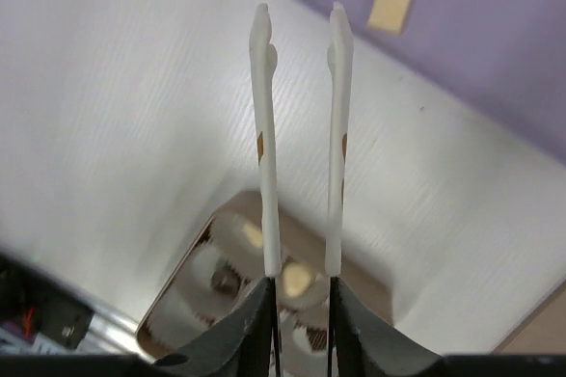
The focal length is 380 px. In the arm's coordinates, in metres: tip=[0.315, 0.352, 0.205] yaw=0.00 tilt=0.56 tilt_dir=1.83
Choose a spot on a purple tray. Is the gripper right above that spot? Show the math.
Purple tray: at (532, 62)
Where the gripper would land: (338, 184)
Gap right in the picture ≈ 0.141 m
Gap up in the picture ≈ 0.095 m
Picture right, in the arm's axes = (cos(yaw), sin(yaw)) = (cos(0.00), sin(0.00)) = (1.000, 0.000)
Picture up, in the arm's axes = (-sin(yaw), cos(yaw)) = (0.000, 1.000)
Move = gap right × picture right + gap up × picture up = 0.141 × (1.000, 0.000) + 0.095 × (0.000, 1.000) = (0.141, 0.095) m
Target = tip + move = (0.315, 0.352) + (0.141, 0.095) = (0.456, 0.447) m
Distance to move = √(0.141² + 0.095²) = 0.170 m
Lined up (within 0.02 m)? 0.170 ≥ 0.02, so no
